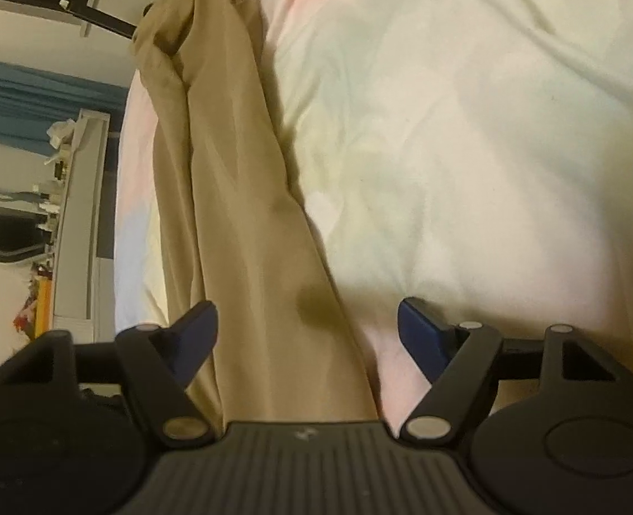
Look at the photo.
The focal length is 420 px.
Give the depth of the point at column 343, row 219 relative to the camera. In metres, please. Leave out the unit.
0.190
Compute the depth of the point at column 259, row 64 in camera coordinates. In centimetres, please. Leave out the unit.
25.7
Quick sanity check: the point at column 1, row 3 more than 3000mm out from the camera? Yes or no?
No
